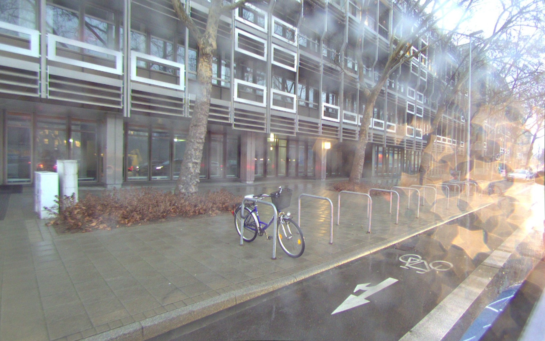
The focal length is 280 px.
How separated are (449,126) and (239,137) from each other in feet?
112

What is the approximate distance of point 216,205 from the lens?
788 centimetres

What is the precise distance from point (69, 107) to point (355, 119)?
20382 millimetres

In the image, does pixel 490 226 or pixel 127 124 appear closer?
pixel 490 226

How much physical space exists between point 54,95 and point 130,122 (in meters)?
5.51

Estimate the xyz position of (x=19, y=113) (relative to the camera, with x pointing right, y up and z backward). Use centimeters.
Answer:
(-1061, 219, -1198)

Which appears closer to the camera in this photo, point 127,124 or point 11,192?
point 11,192

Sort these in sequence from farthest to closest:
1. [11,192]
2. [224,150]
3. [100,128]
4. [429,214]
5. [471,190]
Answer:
[224,150] > [471,190] > [100,128] > [11,192] > [429,214]

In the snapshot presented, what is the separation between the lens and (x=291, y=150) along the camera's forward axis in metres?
24.7

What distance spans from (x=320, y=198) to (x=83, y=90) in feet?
33.4

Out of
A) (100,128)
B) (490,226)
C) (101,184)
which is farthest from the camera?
(100,128)

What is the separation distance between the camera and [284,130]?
18.4 metres

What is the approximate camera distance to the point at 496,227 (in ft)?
23.9

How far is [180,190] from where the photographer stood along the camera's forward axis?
8056 mm

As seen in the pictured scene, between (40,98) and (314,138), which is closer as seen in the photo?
(40,98)

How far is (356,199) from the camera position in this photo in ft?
39.2

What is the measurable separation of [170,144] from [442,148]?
36371 mm

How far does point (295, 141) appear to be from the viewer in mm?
24373

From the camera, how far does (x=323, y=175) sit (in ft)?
72.5

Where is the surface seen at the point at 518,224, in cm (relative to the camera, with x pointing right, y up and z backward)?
(687, -151, -776)

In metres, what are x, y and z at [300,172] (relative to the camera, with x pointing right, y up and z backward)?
(3.26, -0.54, -28.81)

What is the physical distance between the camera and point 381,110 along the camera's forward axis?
27804 mm

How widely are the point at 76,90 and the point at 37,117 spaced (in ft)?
11.3
